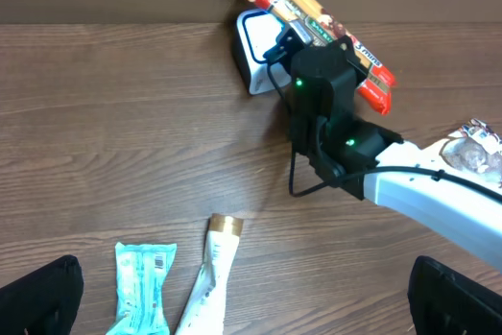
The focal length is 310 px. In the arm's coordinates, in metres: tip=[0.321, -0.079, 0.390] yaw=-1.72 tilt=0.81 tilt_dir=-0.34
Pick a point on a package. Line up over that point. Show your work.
Package: pixel (144, 261)
Spot straight below the gripper: (186, 271)
Offset right in the image ≈ -0.061 m
Offset up in the image ≈ 0.013 m
Image right, in the arm's axes = (cos(yaw), sin(yaw)) = (cos(-1.72), sin(-1.72)) = (-0.149, -0.989)
Image up, in the arm's axes = (-sin(yaw), cos(yaw)) = (0.989, -0.149)
Move = offset right × image right + offset up × image up = -0.061 × (-0.149, -0.989) + 0.013 × (0.989, -0.149) = (0.022, 0.058) m
New position = tip + move = (0.321, -0.079) + (0.022, 0.058) = (0.343, -0.021) m
Distance to move = √(0.022² + 0.058²) = 0.062 m
Lined up before moving (within 0.02 m)? 0.062 ≥ 0.02, so no
